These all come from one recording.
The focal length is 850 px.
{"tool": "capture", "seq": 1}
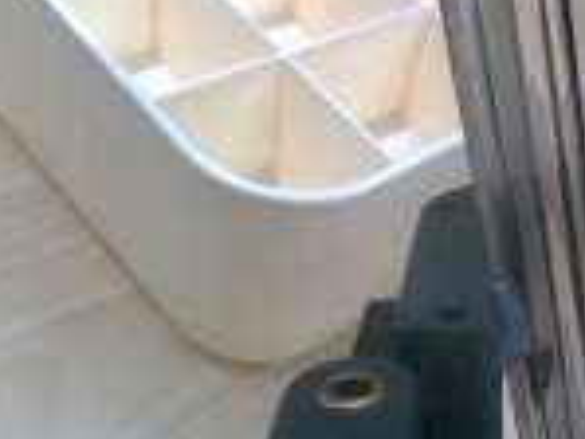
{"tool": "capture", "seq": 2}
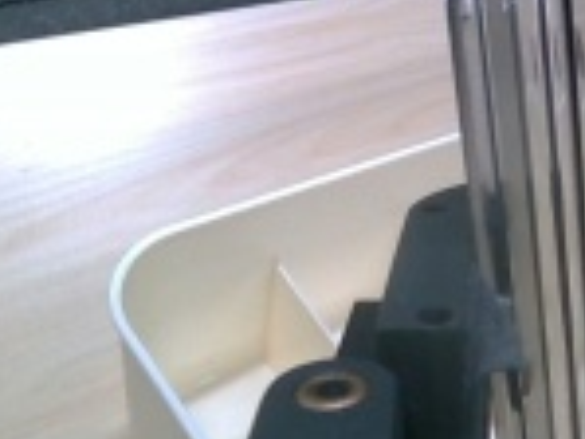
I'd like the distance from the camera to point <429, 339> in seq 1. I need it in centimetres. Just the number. 7.6
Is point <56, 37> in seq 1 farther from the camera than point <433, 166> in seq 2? no
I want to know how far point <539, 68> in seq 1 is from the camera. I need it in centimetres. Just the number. 7.7
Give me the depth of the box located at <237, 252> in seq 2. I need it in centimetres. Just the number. 26.9
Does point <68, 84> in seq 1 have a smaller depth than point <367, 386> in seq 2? no
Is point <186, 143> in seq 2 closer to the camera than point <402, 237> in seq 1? no
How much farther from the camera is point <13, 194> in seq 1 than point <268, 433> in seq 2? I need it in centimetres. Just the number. 19.3
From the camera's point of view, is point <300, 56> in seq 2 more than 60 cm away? no
